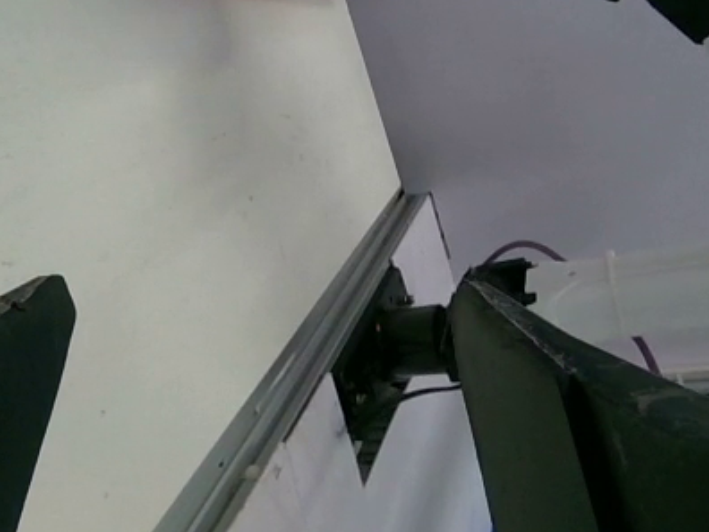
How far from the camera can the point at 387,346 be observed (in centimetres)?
64.4

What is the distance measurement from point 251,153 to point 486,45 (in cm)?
40.1

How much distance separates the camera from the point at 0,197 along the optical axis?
29.0cm

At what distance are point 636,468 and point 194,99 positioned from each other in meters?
0.410

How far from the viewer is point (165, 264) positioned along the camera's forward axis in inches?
15.50

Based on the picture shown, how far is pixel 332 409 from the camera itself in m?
0.560

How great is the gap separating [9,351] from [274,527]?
0.375 m

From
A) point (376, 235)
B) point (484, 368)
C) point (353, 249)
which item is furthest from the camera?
point (376, 235)

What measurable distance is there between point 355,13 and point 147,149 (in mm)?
486

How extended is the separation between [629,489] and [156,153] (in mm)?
363

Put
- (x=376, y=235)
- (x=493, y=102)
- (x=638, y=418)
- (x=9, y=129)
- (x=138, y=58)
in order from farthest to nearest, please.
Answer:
(x=493, y=102) → (x=376, y=235) → (x=138, y=58) → (x=9, y=129) → (x=638, y=418)

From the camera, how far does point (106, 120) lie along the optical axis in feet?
1.186

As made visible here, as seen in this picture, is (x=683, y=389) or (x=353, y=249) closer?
(x=683, y=389)

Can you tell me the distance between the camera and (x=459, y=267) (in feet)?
3.072

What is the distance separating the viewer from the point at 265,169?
520 millimetres

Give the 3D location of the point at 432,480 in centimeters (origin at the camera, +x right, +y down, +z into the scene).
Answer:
(7.9, 22.3, 76.0)

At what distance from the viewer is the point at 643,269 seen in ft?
1.813

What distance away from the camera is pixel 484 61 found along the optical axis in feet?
2.622

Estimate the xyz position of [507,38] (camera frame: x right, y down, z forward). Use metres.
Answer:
(0.169, -0.253, 0.782)

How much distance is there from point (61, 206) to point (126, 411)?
107 mm

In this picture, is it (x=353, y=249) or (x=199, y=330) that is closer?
(x=199, y=330)

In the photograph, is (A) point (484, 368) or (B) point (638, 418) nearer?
(B) point (638, 418)

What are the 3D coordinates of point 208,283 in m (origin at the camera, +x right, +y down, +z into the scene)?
(-0.091, 0.011, 0.431)
